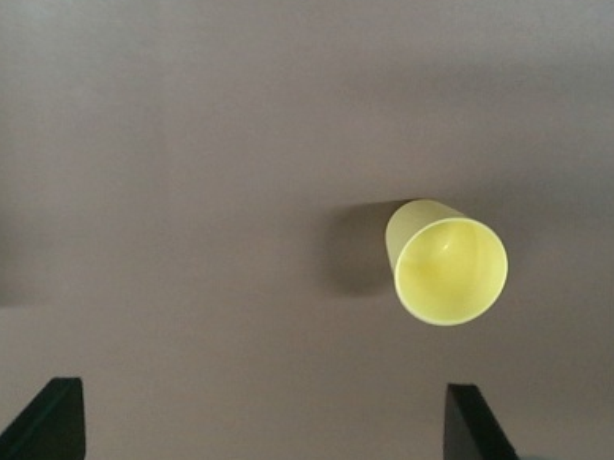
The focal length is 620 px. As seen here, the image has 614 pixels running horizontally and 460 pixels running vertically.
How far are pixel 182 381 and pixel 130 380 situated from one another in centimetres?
4.3

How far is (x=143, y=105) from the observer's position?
0.44 m

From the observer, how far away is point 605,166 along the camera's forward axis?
0.48 metres

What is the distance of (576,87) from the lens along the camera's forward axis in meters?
0.46

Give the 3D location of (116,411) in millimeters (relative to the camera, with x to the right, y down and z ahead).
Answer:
(-159, 151, 521)

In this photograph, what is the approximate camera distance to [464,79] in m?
0.45

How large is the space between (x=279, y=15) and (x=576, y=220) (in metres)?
0.29

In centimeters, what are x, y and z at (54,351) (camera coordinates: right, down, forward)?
(-20.4, 9.8, 50.0)

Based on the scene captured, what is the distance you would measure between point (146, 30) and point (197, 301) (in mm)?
211

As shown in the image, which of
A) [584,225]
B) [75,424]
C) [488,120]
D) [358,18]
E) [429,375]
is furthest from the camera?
[429,375]

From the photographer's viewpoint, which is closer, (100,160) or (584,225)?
(100,160)

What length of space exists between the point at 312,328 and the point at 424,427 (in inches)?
5.52

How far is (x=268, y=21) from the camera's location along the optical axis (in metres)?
0.43

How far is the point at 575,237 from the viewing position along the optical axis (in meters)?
0.50

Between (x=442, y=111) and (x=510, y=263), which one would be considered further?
(x=510, y=263)

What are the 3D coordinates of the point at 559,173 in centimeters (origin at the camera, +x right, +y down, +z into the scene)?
(19.9, -4.5, 48.1)

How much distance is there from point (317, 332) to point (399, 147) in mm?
166

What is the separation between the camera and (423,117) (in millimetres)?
459

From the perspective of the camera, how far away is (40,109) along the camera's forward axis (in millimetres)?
438

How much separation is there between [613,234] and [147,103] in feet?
1.26

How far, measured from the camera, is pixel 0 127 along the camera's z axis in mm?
440

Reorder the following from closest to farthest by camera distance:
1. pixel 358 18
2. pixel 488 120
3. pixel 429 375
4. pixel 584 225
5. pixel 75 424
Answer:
pixel 75 424 < pixel 358 18 < pixel 488 120 < pixel 584 225 < pixel 429 375
